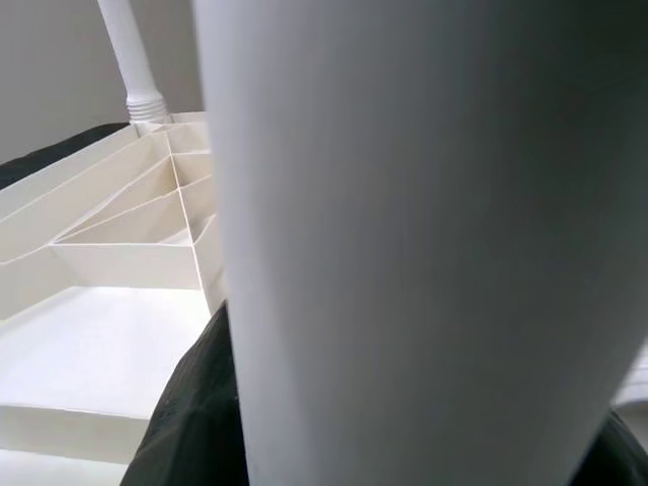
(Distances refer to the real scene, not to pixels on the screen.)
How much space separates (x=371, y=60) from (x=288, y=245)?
0.095 ft

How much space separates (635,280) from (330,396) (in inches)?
1.94

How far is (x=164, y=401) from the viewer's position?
6.7 centimetres

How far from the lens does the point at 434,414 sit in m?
0.06

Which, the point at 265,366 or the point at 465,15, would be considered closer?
the point at 465,15

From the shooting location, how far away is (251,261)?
0.07m

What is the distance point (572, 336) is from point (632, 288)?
1.1cm

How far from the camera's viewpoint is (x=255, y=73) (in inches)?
2.81

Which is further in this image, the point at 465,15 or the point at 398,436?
the point at 398,436

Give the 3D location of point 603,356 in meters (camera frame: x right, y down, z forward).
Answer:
(0.045, 0.019, 0.064)

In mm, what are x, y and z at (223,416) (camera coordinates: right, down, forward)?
(-16, 29, 65)

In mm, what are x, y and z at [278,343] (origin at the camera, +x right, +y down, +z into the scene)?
(-7, 18, 68)

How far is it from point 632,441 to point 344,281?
0.178 feet

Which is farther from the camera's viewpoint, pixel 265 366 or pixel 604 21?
pixel 265 366

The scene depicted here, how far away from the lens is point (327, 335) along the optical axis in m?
0.06

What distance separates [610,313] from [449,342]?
25 millimetres

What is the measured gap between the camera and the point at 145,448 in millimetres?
63

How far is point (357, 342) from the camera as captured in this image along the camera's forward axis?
62mm

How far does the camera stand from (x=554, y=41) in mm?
45

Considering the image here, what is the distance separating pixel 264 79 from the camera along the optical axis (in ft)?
0.23

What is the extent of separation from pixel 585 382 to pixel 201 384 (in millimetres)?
62
